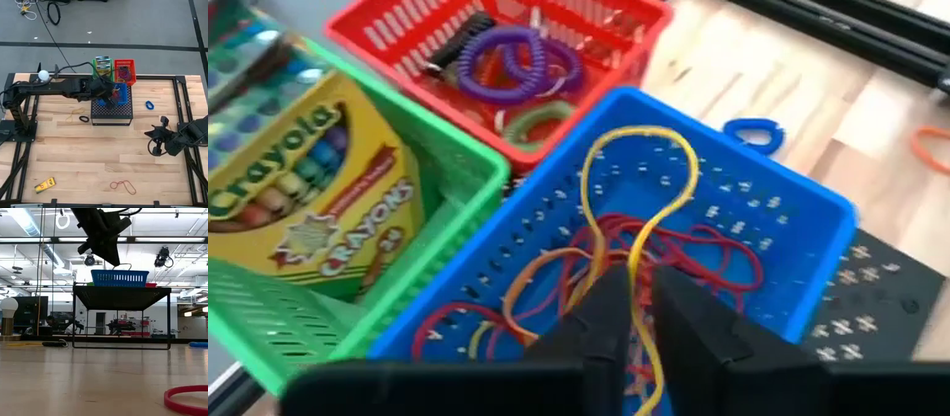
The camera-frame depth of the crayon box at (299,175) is 14.3 centimetres.
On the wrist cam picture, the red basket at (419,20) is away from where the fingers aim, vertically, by 8.5 centimetres up.
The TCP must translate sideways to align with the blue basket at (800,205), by 6.8 centimetres to the right.
